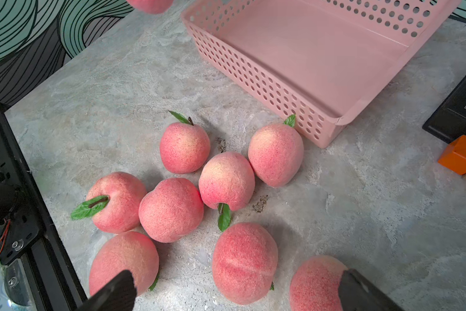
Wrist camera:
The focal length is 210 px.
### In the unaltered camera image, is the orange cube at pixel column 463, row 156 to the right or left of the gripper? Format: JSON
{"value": "right"}

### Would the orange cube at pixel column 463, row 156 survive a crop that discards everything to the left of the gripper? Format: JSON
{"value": "yes"}

